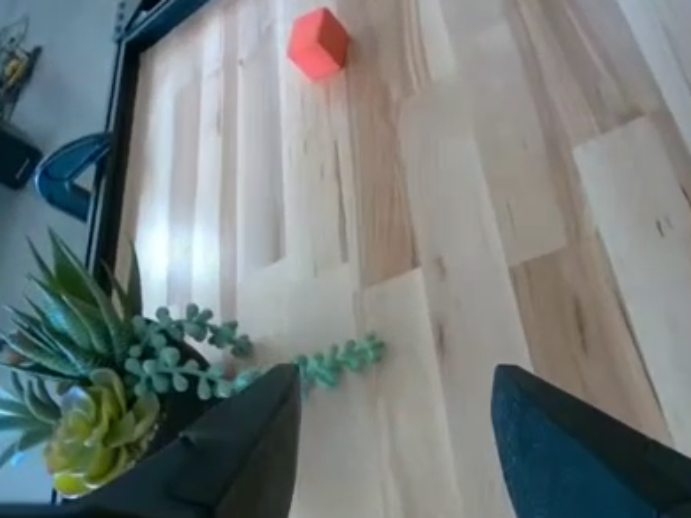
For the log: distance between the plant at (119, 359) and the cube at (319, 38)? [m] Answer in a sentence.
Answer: Measured in 3D, the distance from the plant at (119, 359) to the cube at (319, 38) is 0.246 meters.
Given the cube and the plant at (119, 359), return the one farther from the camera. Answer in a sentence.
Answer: Of the cube and the plant at (119, 359), the camera is farther from the cube.
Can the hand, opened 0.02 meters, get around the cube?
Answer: no
